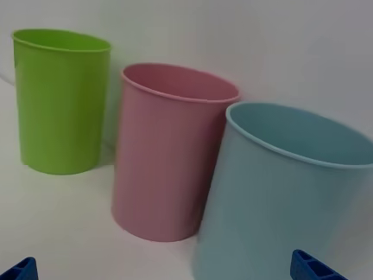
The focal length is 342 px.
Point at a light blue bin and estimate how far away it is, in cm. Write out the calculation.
Pixel: (277, 217)
Opposite edges: (208, 199), (342, 230)
Span in the image = √((342 - 208)² + (230 - 199)²) = 138 px
True span ≈ 14.6 cm
Depth = focal length · true span / span in the image = 342 · 14.6 / 138 = 36.2 cm
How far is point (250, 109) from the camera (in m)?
0.413
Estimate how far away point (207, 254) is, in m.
0.409
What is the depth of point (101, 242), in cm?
47.3
